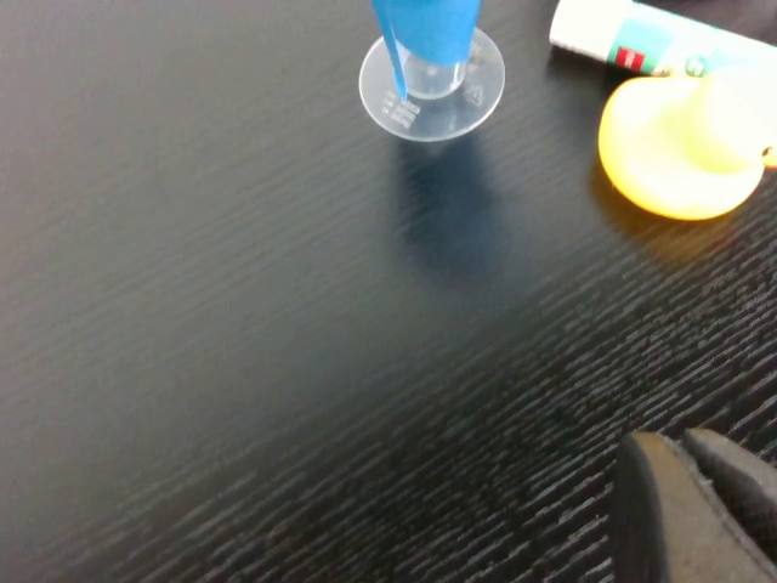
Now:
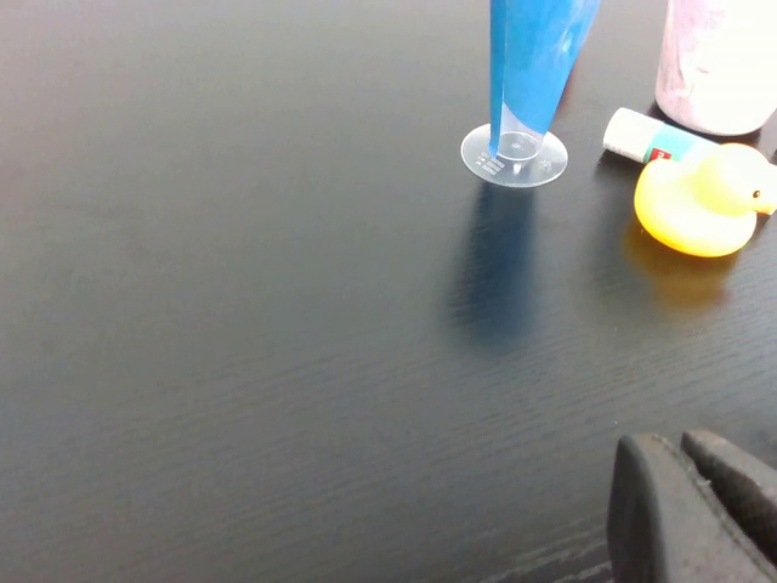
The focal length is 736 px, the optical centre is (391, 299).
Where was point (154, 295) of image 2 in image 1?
[3, 437]
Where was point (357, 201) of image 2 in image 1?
[235, 213]
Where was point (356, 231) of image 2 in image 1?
[240, 268]
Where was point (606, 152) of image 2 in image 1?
[555, 50]
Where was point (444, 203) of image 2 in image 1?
[349, 191]
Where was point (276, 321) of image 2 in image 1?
[158, 447]
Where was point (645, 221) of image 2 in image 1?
[614, 178]
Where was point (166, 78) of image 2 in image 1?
out of view
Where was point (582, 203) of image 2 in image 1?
[530, 149]
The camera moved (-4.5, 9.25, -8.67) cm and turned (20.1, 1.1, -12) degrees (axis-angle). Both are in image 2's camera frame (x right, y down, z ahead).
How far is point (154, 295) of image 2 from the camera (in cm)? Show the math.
Match in image 1: (3, 437)
Lens distortion: small
Corrected for the turn = (3, 437) rotated by (-20.1, -1.1, 12) degrees = (-115, 634)
Disparity in y = 634 − 295 = 339 px
Pixels from centre = 634 − 299 = 335 px
Depth = (focal length × move down − pixels from centre × move ahead) / disparity = (736 × 9.25 − 335 × (-8.67)) / 339 = (6808 − (-2904.45)) / 339 = 9712.45 / 339 = 28.7 cm
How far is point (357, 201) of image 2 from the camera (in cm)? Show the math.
Match in image 1: (235, 213)
Lens distortion: small
Corrected for the turn = (235, 213) rotated by (-20.1, -1.1, 12) degrees = (212, 440)
Disparity in y = 440 − 201 = 239 px
Pixels from centre = 440 − 299 = 141 px
Depth = (focal length × move down − pixels from centre × move ahead) / disparity = (736 × 9.25 − 141 × (-8.67)) / 239 = (6808 − (-1222.47)) / 239 = 8030.47 / 239 = 33.6 cm
